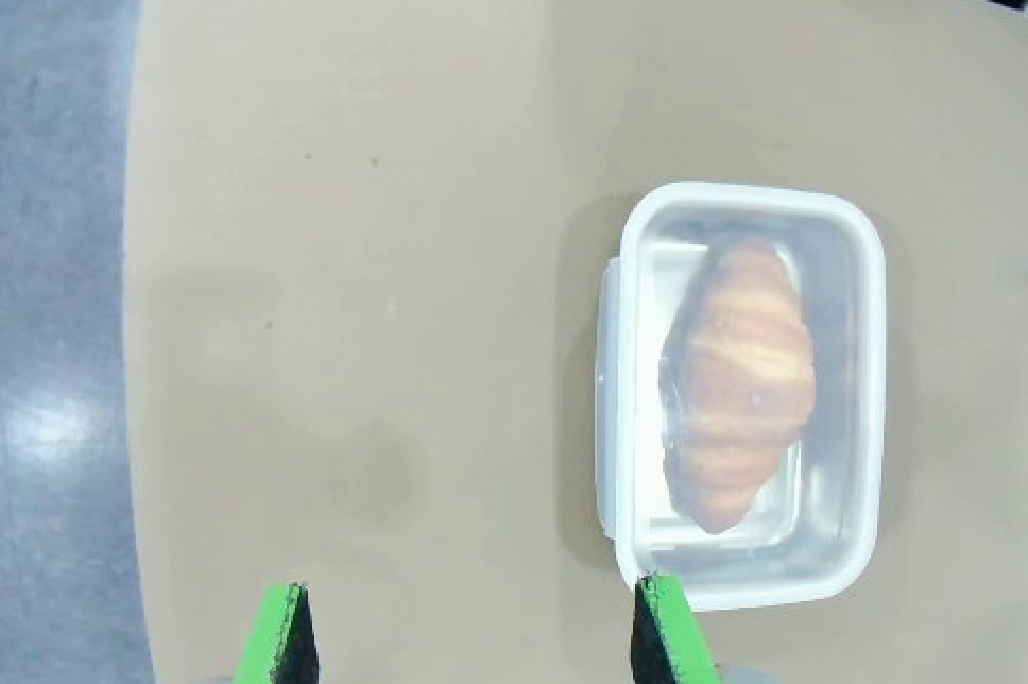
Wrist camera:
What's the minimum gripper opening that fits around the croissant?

79 millimetres

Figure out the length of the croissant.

138 millimetres

